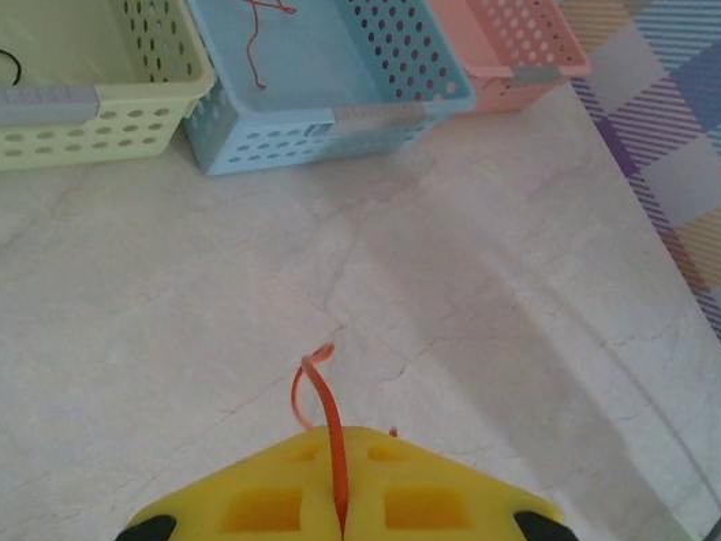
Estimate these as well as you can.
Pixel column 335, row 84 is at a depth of 18 inches.
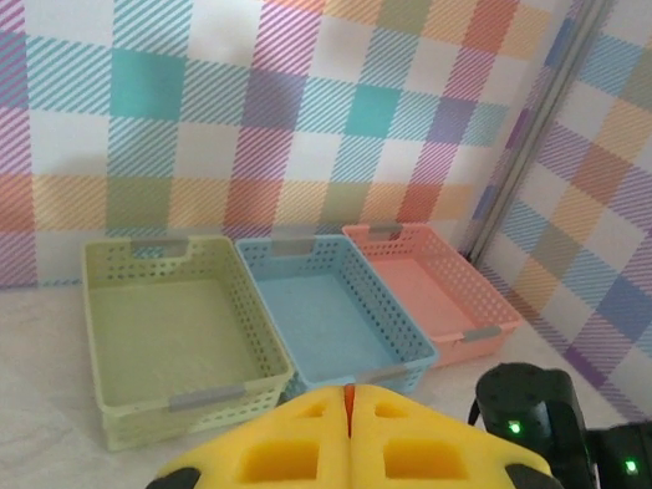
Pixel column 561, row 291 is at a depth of 37 inches.
